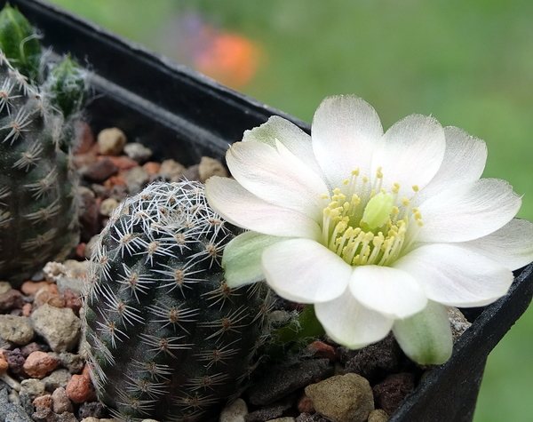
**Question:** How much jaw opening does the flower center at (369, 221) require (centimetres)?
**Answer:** 1.1 centimetres

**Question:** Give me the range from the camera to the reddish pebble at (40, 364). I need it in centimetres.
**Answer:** 13.8 centimetres

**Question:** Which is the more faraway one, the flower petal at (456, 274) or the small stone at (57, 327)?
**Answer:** the small stone

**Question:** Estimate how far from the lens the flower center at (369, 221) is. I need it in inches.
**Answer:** 4.6 inches

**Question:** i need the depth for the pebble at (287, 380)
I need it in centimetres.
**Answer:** 13.0 centimetres

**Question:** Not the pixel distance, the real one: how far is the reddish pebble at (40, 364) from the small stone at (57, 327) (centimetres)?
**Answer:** 0.6 centimetres

